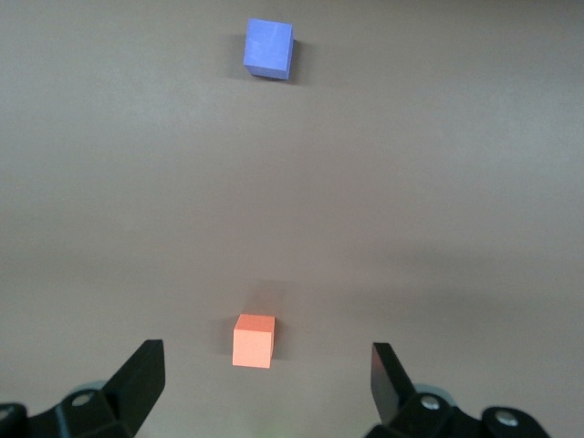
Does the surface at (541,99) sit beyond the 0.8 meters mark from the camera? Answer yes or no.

No.

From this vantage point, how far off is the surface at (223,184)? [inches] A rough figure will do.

23 inches.

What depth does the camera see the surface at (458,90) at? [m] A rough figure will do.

0.54 meters.

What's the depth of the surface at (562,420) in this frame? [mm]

635 millimeters.

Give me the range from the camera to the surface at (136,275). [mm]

608 millimeters.

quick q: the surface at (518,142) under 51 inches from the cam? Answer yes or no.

Yes.

